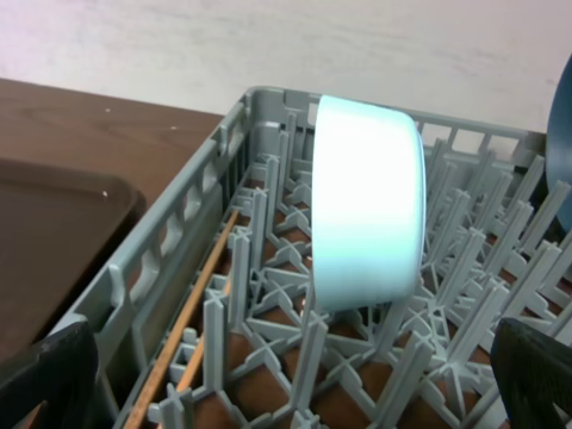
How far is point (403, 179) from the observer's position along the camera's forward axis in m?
0.159

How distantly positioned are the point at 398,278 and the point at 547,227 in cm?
28.5

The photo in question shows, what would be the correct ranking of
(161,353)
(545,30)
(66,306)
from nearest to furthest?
(161,353) < (66,306) < (545,30)

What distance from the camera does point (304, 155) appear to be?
480mm

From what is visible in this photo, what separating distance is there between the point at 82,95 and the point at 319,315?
591 millimetres

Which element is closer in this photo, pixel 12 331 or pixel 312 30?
pixel 12 331

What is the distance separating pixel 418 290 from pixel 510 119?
14.96 inches

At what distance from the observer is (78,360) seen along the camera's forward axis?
0.282 ft

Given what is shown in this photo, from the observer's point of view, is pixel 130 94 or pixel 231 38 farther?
pixel 130 94

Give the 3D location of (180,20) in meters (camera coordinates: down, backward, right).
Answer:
(-0.277, -0.552, -0.150)

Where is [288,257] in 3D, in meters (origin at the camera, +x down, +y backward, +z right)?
(0.039, -0.345, 0.003)

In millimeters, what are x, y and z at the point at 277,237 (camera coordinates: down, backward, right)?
(22, -362, -8)

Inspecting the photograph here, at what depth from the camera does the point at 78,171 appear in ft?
1.393

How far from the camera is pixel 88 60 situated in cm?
60.4

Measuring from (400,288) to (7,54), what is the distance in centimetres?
72.3

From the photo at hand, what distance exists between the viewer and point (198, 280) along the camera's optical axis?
12.00 inches

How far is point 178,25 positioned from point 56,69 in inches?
8.81

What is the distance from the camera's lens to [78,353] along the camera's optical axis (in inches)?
3.38

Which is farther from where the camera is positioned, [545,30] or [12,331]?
[545,30]

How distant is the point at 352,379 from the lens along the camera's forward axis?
0.820 feet

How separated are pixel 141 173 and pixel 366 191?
0.362 metres

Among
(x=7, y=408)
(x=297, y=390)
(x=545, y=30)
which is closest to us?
(x=7, y=408)

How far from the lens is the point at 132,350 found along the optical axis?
230 mm
